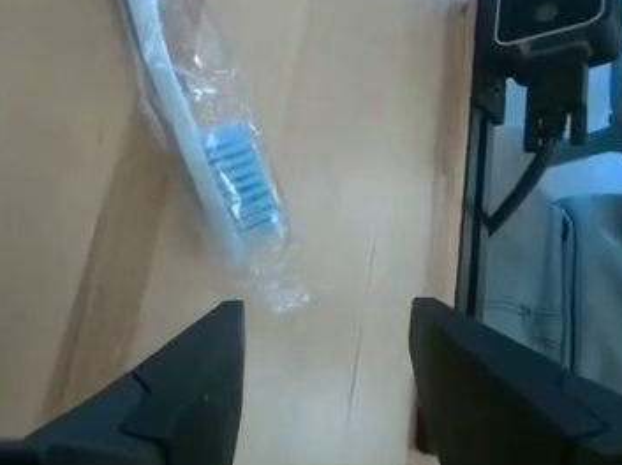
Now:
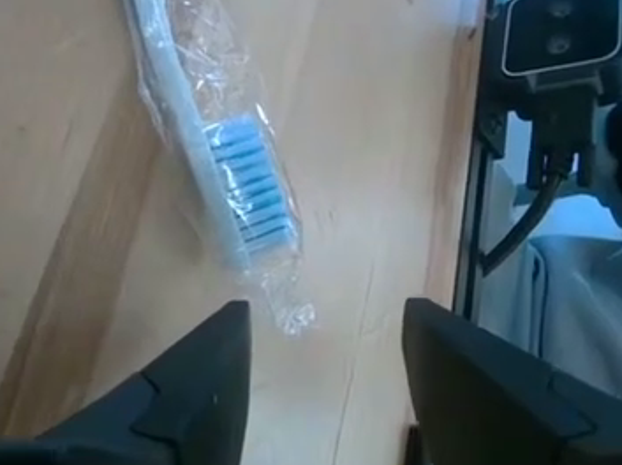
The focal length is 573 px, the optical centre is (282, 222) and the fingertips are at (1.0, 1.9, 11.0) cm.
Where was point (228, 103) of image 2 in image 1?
[220, 111]
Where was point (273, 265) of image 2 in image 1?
[264, 251]
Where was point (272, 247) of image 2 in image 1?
[262, 236]
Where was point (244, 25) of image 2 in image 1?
[236, 31]
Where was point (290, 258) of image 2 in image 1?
[279, 245]
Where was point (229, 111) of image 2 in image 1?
[221, 119]
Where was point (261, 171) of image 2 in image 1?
[251, 169]
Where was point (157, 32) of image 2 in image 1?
[155, 55]
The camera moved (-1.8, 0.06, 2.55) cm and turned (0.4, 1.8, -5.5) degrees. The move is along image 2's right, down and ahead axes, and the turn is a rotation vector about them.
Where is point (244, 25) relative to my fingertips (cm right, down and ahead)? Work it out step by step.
Match in image 1: (236, 31)
Lens distortion: small
Without the rotation = (236, 31) rotated by (-0.4, -1.8, 5.5) degrees = (236, 31)
Disparity in x = 236 - 244 = -8 px, too small to triangulate
Depth ≈ 12.1 cm
Right of the camera = (x - centre x) · depth / focal length = (244 - 282) · 12.1 / 573 = -0.8 cm
Down from the camera = (y - centre y) · depth / focal length = (25 - 222) · 12.1 / 573 = -4.2 cm
From the fingertips = (right, down, depth) - fingertips = (-0.8, -4.2, 12.1) - (1.0, 1.9, 11.0) = (-1.8, -6.1, 1.1) cm
Would closing now pinch that exact spot? no
